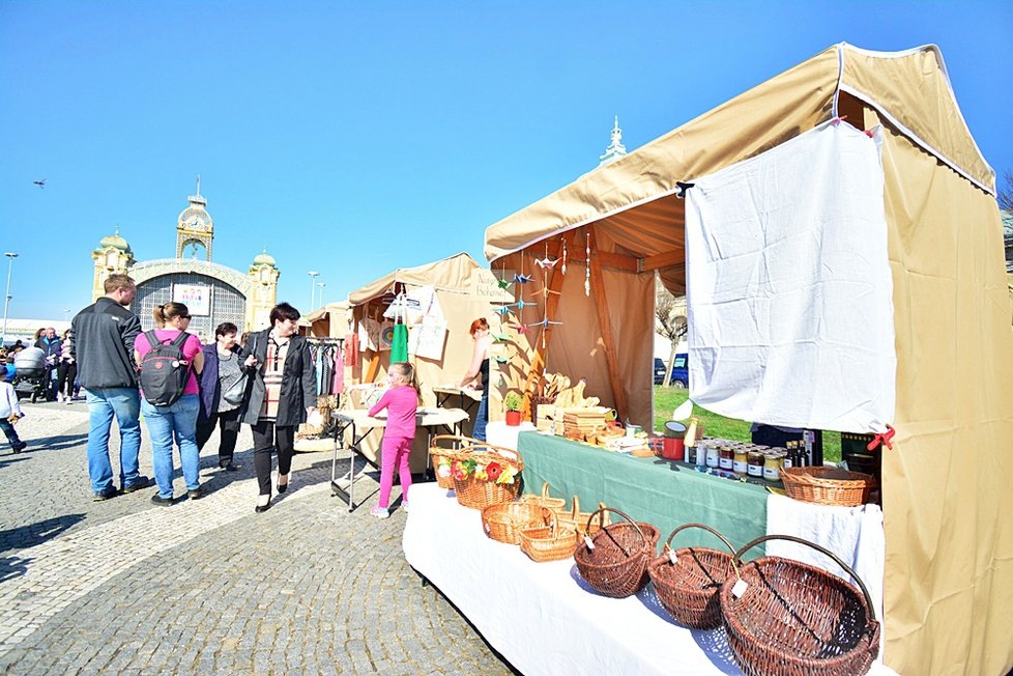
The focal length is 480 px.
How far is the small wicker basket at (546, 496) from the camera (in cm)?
279.9
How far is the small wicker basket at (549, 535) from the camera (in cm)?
229.1
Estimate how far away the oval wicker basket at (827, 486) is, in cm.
178.4
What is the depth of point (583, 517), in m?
2.62
